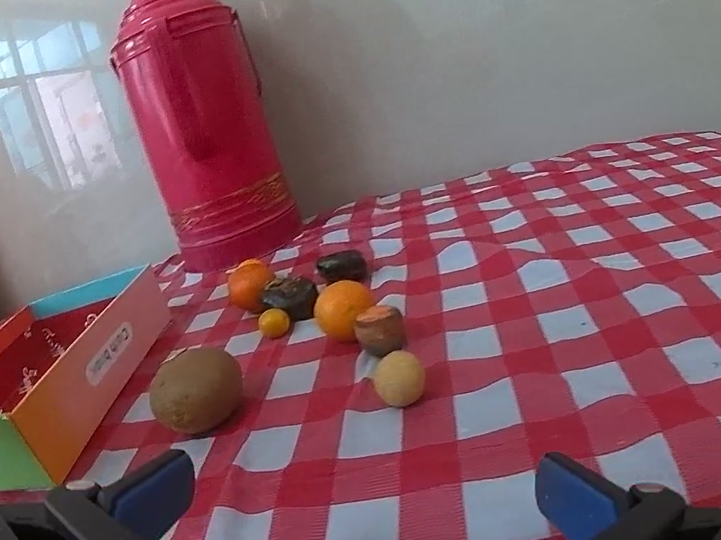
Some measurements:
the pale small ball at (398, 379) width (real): 2.6 centimetres
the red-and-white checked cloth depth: 24.3 centimetres
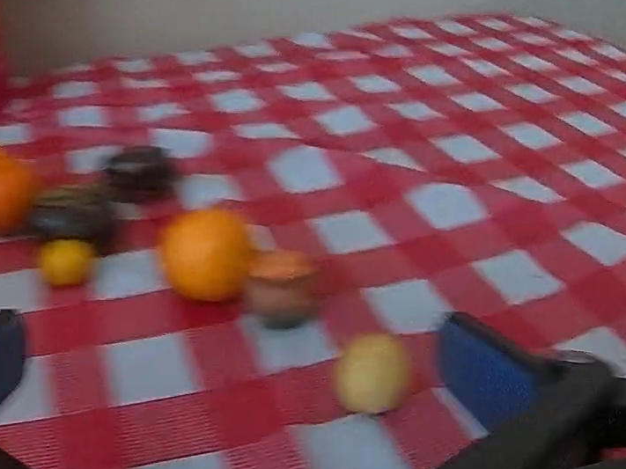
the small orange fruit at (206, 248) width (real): 3.7 centimetres
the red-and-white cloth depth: 36.5 centimetres
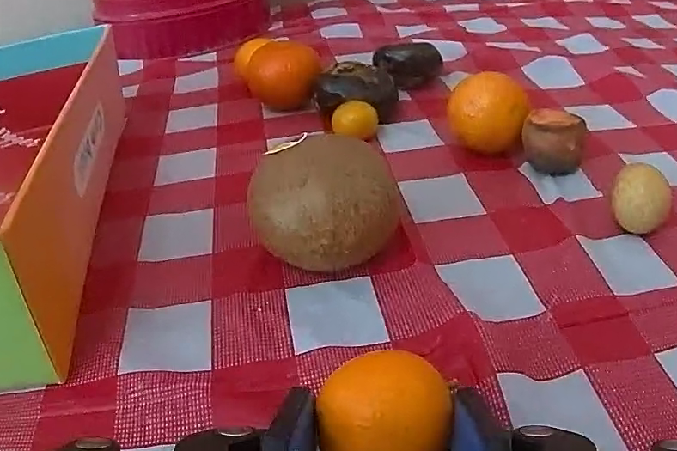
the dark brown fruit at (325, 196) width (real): 5.1 centimetres
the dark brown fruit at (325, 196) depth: 20.7 centimetres
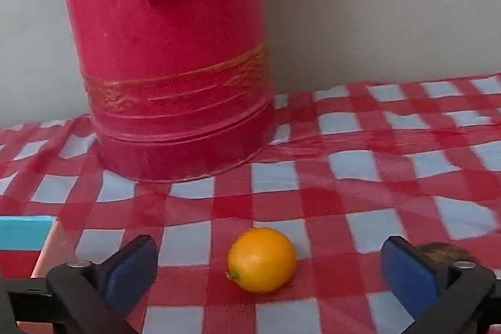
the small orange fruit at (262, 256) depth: 19.1 centimetres
